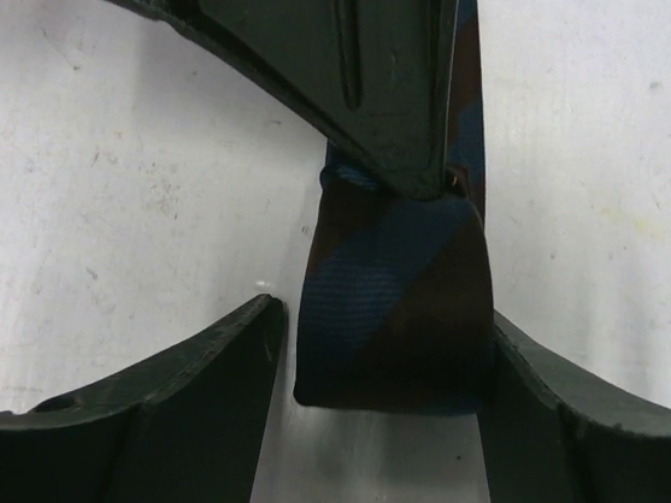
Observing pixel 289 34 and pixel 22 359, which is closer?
pixel 289 34

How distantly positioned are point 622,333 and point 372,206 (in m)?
0.089

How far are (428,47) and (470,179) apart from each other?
0.047 metres

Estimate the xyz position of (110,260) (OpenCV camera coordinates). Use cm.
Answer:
(-6.7, 0.3, 16.3)

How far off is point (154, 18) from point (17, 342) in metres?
0.104

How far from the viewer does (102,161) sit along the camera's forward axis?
172 millimetres

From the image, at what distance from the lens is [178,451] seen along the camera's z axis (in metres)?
0.083

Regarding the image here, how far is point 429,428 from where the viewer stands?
146 millimetres

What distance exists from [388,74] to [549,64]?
3.47 inches

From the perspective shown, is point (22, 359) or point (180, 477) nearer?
point (180, 477)

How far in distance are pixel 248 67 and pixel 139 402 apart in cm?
7.3

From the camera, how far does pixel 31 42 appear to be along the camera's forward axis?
7.26 inches

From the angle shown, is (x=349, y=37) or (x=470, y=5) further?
(x=470, y=5)

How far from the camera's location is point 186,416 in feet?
0.280

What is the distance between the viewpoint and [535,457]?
0.246 feet

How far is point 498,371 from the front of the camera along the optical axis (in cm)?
10.5

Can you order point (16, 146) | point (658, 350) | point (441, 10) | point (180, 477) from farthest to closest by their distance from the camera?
point (16, 146) > point (658, 350) > point (441, 10) > point (180, 477)

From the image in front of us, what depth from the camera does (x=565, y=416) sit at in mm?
66

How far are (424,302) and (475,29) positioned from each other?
0.104 metres

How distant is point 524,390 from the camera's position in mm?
84

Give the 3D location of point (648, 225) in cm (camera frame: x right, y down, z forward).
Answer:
(10.1, -0.8, 15.8)

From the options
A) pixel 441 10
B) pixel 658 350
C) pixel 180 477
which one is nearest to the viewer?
pixel 180 477

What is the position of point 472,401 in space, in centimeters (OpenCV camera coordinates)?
(3.0, 3.3, 11.2)
